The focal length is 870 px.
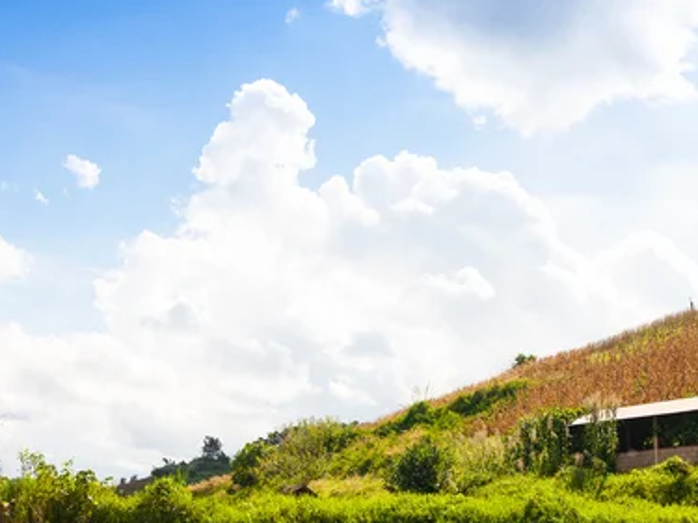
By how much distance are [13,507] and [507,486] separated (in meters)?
14.1

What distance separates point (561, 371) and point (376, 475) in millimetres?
18808

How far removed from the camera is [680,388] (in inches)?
1365

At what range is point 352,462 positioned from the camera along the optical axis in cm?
3954

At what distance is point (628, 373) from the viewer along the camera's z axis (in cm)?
4075

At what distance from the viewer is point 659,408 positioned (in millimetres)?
29135

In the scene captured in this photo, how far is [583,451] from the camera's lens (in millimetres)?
29700

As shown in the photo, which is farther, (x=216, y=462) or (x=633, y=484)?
(x=216, y=462)

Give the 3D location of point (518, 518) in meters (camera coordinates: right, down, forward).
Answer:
(3.99, 6.05, 20.23)

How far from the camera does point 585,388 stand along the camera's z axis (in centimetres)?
4039

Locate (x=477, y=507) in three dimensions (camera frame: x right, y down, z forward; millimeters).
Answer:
(3124, 5972, 20913)

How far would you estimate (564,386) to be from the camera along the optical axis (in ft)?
140

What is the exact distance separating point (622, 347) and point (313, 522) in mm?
39113

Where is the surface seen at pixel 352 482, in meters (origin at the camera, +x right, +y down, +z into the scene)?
(0.16, 8.96, 34.95)

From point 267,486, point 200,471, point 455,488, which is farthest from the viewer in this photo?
point 200,471

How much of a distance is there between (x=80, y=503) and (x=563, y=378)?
29.3 m

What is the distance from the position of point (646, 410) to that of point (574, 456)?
9.80ft

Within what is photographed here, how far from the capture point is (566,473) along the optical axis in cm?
2745

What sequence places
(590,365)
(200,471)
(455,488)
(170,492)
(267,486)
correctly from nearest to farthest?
(170,492)
(455,488)
(267,486)
(590,365)
(200,471)

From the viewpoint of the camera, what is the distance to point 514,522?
66.2 feet

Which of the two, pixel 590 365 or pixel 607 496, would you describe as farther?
pixel 590 365

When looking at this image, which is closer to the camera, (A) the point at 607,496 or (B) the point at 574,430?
(A) the point at 607,496

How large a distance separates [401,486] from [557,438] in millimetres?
5940
